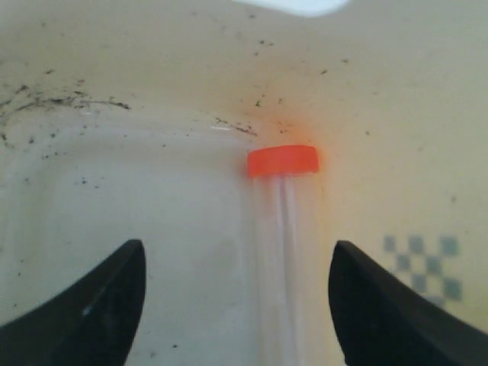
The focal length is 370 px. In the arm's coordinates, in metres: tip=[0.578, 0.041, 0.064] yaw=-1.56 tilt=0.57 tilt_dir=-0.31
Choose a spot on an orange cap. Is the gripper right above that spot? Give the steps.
Orange cap: pixel (282, 160)
Where the gripper would land: (215, 257)
Error right in the image ≈ 0.030 m
Error up in the image ≈ 0.048 m
Image right, in the arm's axes = (cos(yaw), sin(yaw)) = (cos(-1.56), sin(-1.56)) = (0.011, -1.000)
Image up, in the arm's axes = (-sin(yaw), cos(yaw)) = (1.000, 0.011)
Move = error right × image right + error up × image up = 0.030 × (0.011, -1.000) + 0.048 × (1.000, 0.011) = (0.048, -0.029) m
Goal = tip + move = (0.578, 0.041) + (0.048, -0.029) = (0.626, 0.012) m
Length of the move = √(0.048² + (-0.029)²) = 0.056 m
Lined up (within 0.02 m)? 0.056 ≥ 0.02, so no
